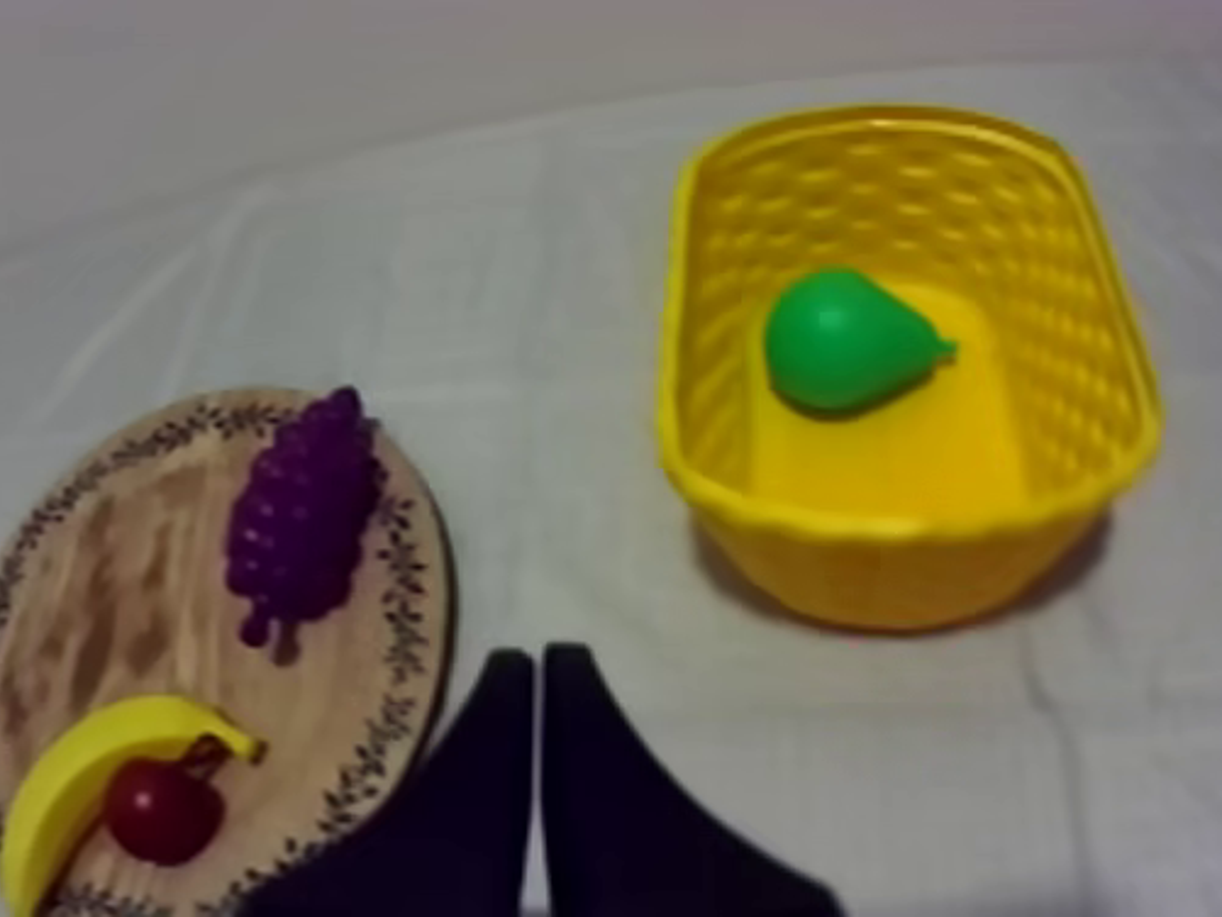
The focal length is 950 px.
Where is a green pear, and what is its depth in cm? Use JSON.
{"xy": [852, 337], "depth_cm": 40.8}
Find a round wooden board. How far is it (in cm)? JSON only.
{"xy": [93, 586], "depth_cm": 47.0}
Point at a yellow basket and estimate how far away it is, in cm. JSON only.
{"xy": [901, 559], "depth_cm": 29.9}
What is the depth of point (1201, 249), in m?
0.448
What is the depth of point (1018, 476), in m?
0.394
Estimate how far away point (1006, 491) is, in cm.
39.4
